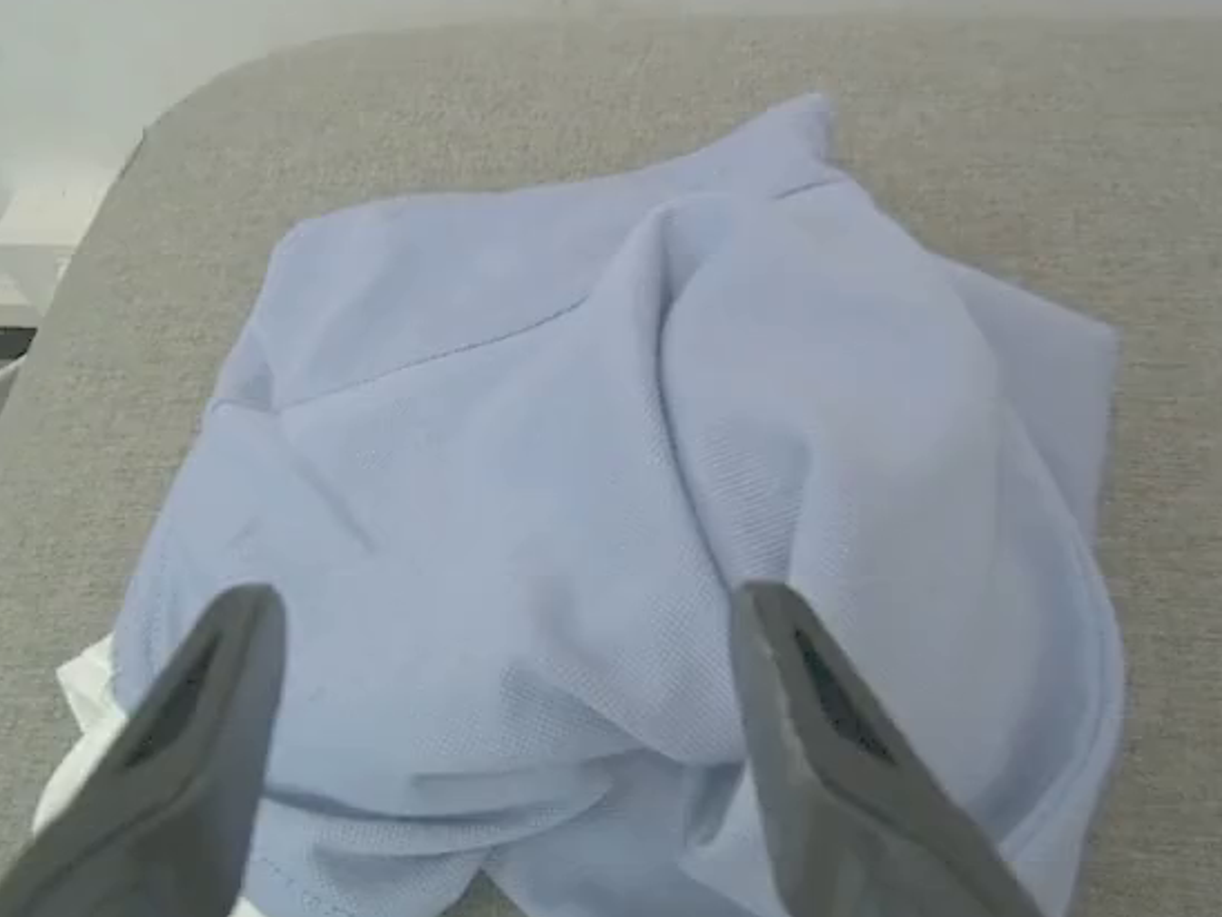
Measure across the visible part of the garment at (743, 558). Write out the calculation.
Physical size ≈ 20.2 cm
Edges: (182, 471), (1112, 616)
Size in pixels = √((1112 - 182)² + (616 - 471)²) = 941 px
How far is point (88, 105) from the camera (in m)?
0.658
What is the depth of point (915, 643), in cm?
18.2
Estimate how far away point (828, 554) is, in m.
0.177
